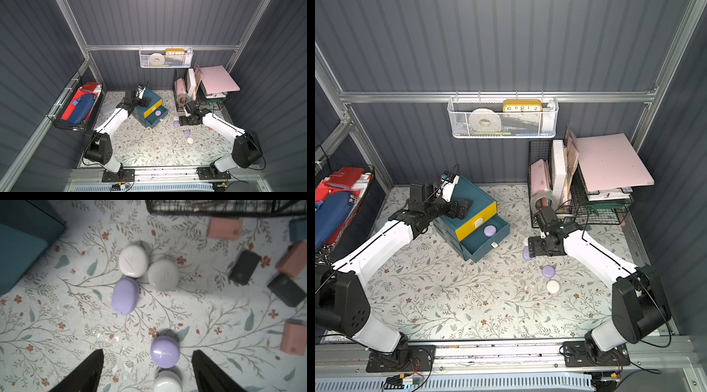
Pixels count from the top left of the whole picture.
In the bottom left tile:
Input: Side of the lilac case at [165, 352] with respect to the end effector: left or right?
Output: right
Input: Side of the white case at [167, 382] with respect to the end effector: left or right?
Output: right
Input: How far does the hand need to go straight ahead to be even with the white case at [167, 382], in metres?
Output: roughly 0.036 metres
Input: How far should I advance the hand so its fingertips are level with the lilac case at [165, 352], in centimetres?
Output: roughly 5.3 centimetres
